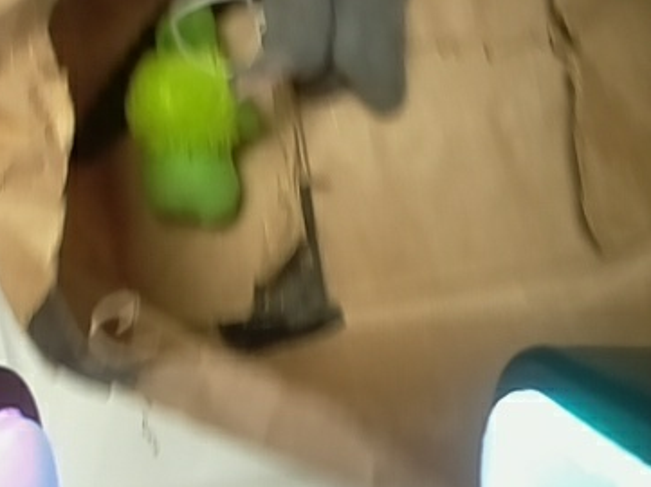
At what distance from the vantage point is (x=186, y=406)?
123 millimetres

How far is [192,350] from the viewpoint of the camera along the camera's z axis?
0.12m

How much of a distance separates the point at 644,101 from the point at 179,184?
17.8cm

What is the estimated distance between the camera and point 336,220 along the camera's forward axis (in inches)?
9.25

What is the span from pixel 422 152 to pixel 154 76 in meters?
0.11

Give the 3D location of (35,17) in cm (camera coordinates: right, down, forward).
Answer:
(-7.0, -5.5, 13.4)

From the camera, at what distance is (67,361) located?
0.12m

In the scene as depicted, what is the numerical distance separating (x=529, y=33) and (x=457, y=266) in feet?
0.31

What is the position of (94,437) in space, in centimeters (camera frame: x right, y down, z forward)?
(-9.4, 8.0, 23.9)

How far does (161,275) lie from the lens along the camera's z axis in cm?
22.3

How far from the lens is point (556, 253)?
239mm

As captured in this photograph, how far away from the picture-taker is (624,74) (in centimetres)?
23.3

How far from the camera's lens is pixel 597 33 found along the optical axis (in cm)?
23.3

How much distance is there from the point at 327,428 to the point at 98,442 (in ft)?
0.51

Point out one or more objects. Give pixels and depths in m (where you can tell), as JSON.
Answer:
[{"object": "grey plush animal", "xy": [332, 13]}, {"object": "lime-green fuzzy plush animal", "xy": [184, 125], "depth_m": 0.193}]
